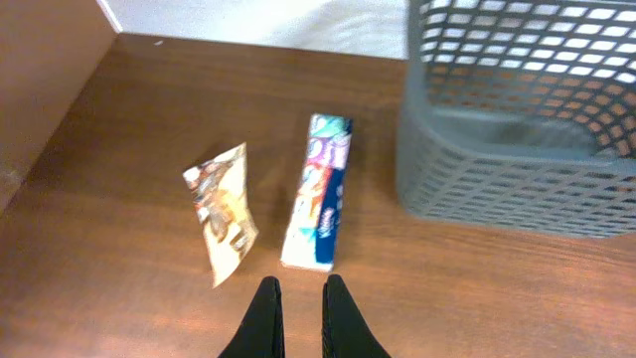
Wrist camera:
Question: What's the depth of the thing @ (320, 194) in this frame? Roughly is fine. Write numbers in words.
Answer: Fifty centimetres

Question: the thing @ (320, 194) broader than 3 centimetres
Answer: Yes

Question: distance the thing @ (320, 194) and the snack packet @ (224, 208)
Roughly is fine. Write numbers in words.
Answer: Fifteen centimetres

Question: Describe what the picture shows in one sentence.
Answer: Black gripper fingers point toward a brown wooden surface holding a crumpled wrapper, a long colourful packet and a grey slotted basket.

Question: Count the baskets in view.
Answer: One basket

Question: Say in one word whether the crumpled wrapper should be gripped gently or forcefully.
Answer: Gently

